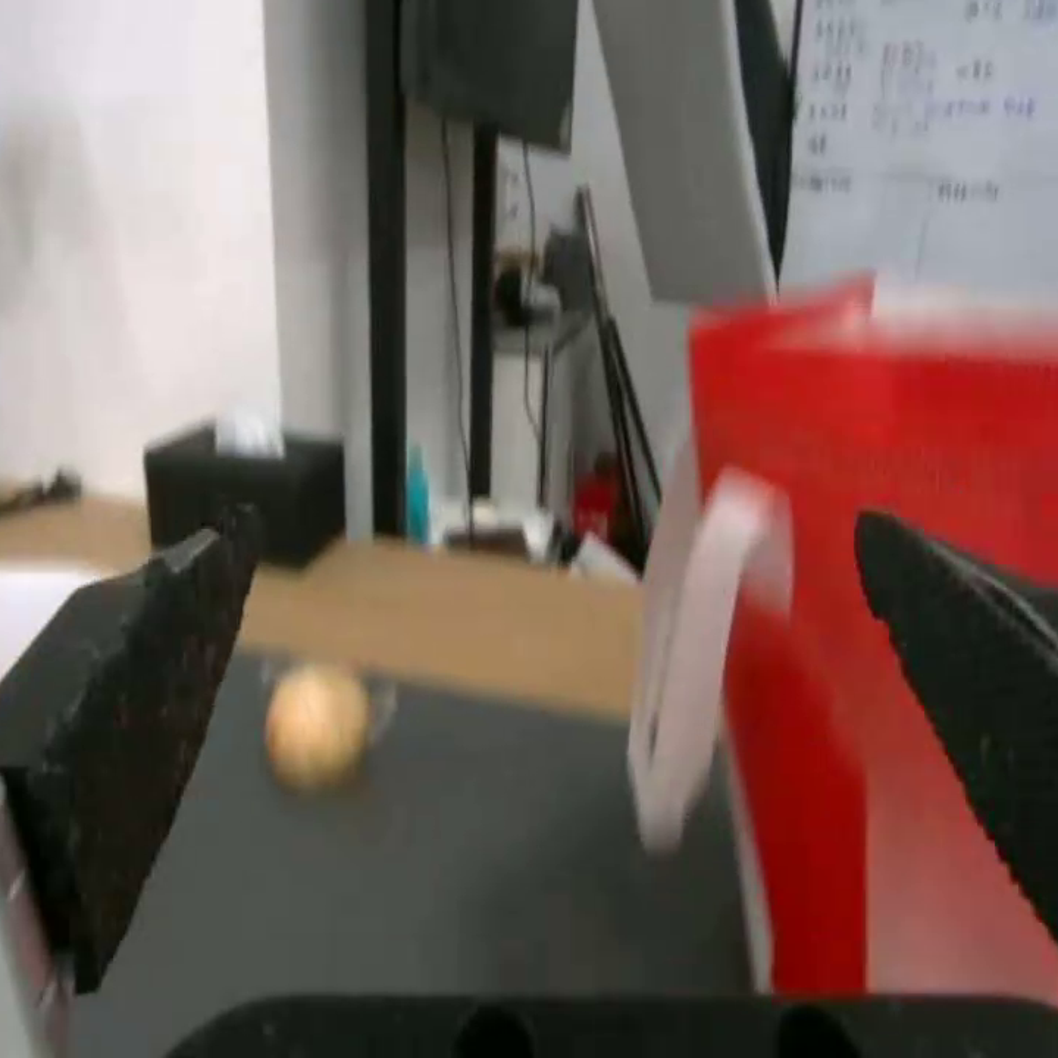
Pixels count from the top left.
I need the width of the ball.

Around 8 cm, I'd say.

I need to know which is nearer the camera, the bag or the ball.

The bag is closest.

